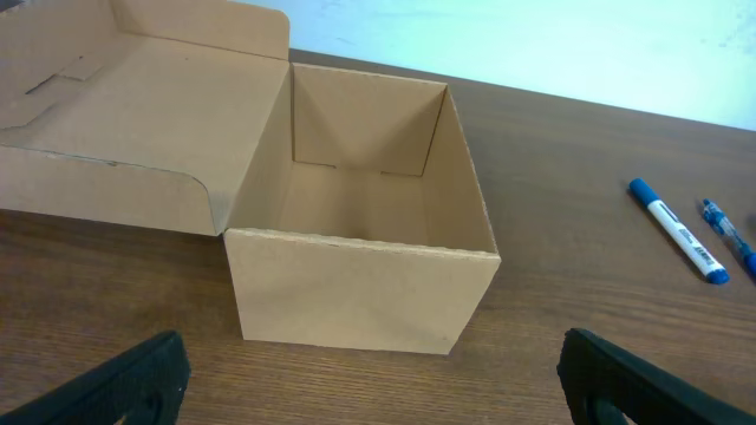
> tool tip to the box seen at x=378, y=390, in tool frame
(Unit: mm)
right: 0 mm, down: 126 mm, forward: 90 mm
